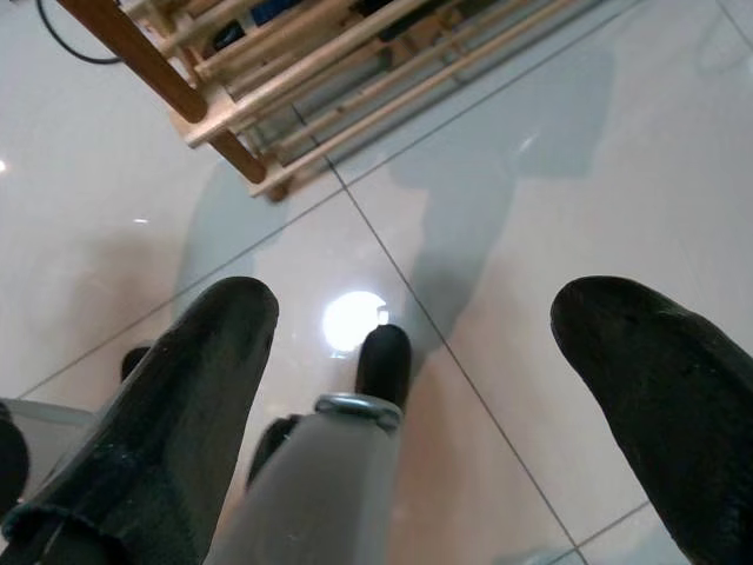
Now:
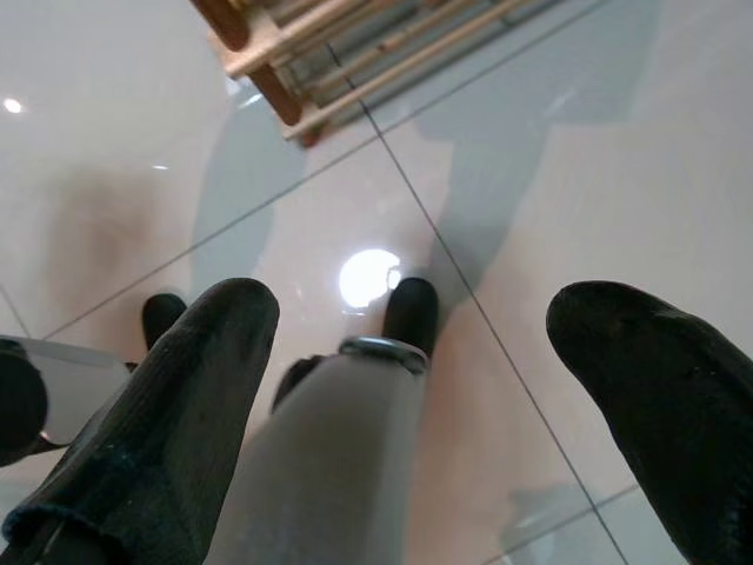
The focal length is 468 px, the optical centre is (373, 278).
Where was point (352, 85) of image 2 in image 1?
[317, 142]
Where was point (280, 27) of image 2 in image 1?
[235, 101]
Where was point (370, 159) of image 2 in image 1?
[336, 211]
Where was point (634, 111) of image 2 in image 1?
[584, 157]
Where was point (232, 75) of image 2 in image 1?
[192, 145]
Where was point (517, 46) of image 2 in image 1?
[471, 101]
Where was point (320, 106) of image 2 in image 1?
[284, 164]
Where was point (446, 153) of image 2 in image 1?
[410, 203]
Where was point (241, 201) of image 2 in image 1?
[213, 257]
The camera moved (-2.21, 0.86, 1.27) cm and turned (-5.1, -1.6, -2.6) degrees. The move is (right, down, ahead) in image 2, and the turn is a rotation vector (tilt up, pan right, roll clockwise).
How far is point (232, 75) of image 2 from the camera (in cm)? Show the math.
Same point in image 1: (192, 145)
Lens distortion: small
With the camera's turn undone = (192, 145) rotated by (5.1, 1.6, 2.6) degrees = (209, 92)
Parallax in x = 209 − 232 = -23 px
Pixels from centre = 209 − 373 = -164 px
Depth = (focal length × move right − pixels from centre × move ahead) / parallax = (468 × (-2.21) − (-164) × 1.27) / (-23) = (-1034.28 − (-208.28)) / (-23) = -826 / (-23) = 35.9 cm
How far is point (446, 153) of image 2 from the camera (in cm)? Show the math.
Same point in image 1: (410, 203)
Lens distortion: small
With the camera's turn undone = (410, 203) rotated by (5.1, 1.6, 2.6) degrees = (428, 161)
Parallax in x = 428 − 446 = -18 px
Pixels from centre = 428 − 373 = 55 px
Depth = (focal length × move right − pixels from centre × move ahead) / parallax = (468 × (-2.21) − 55 × 1.27) / (-18) = (-1034.28 − 69.85) / (-18) = -1104.13 / (-18) = 61.3 cm
